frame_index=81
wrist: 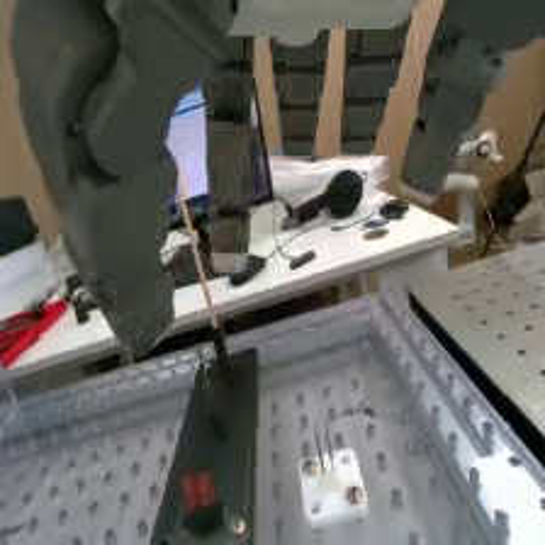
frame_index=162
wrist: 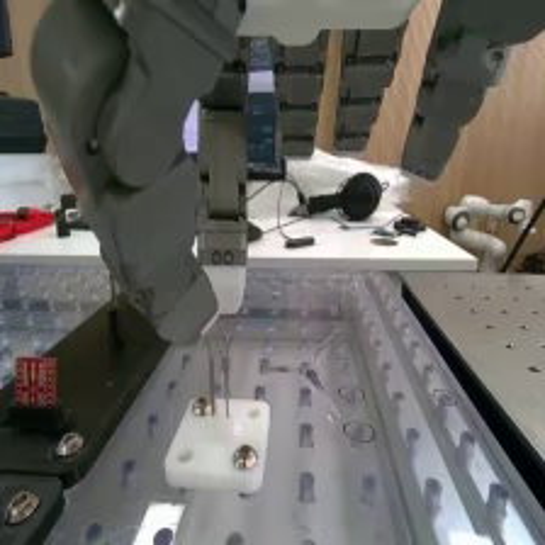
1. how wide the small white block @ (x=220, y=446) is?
Around 4.0 cm, I'd say.
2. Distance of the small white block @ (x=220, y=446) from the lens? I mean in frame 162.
The camera is 14.1 cm from the small white block @ (x=220, y=446).
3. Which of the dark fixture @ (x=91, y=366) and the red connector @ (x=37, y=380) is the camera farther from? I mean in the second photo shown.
The farther one is the dark fixture.
